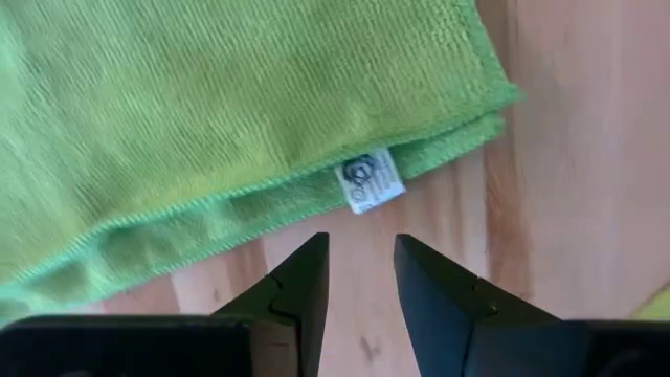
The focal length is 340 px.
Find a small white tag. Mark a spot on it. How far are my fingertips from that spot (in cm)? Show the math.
Where the fingertips would meet: at (369, 250), depth ~ 11.0 cm
Small white tag: at (369, 177), depth ~ 12.2 cm
Ahead = object depth - fingertip depth = 12.2 - 11.0 = 1.2 cm
Right of the fingertips ~ 0.1 cm
Down from the fingertips ~ -2.4 cm
Total distance = sqrt(ahead**2 + right**2 + down**2) = sqrt(1.2**2 + 0.1**2 + (-2.4)**2) = 2.7 cm
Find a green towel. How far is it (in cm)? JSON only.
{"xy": [190, 106], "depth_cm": 12.5}
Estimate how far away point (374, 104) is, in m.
0.120
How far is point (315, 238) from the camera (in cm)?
10.0
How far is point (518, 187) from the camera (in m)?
0.125
